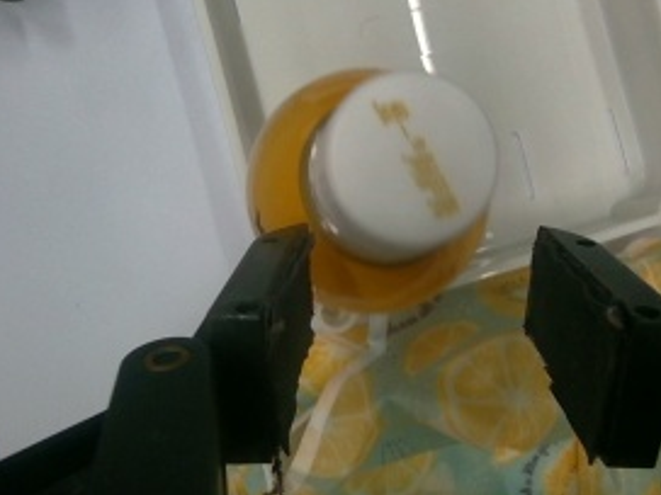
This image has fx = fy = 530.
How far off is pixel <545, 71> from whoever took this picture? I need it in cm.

25.8cm

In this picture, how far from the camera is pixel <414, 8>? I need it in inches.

10.0in

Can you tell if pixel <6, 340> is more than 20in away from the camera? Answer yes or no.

no

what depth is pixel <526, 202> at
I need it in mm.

255mm

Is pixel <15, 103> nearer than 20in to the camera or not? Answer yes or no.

yes

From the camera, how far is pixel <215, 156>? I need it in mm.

247mm

